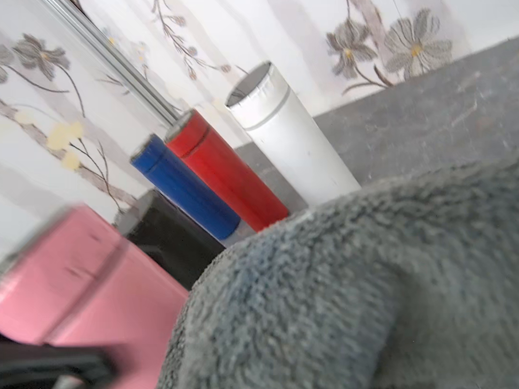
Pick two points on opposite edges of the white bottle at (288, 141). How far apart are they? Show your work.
Physical size ≈ 5.9 cm
Edges: (268, 158), (314, 122)
Size in the image = √((314 - 268)² + (158 - 122)²) = 58 px
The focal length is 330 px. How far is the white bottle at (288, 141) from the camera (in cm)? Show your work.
Distance = focal length × physical size / size in the image = 330 × 5.9 / 58 = 33.6 cm
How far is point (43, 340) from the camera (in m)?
0.134
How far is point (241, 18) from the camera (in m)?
0.627
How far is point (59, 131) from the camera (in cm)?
73.9
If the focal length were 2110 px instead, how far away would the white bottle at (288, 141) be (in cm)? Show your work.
Distance = focal length × physical size / size in the image = 2110 × 5.9 / 58 = 214.6 cm
